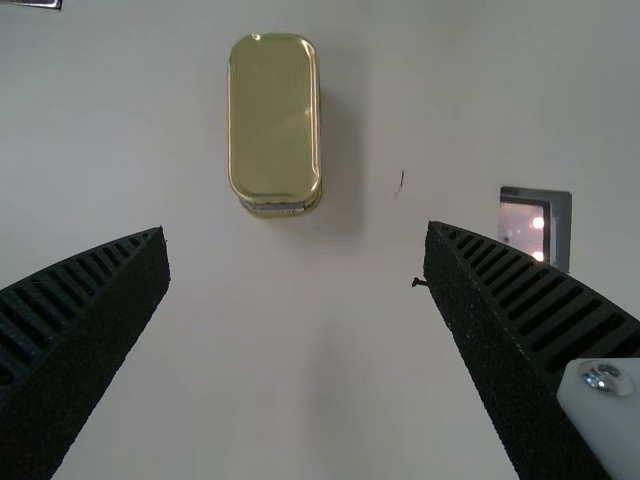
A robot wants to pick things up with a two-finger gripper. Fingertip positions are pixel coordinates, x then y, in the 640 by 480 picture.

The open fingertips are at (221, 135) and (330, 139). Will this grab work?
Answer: Yes

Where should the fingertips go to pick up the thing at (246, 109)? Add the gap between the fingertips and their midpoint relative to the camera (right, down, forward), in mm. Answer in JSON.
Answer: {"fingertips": [[217, 134], [334, 135]], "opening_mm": 73, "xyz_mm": [-28, -66, 247]}

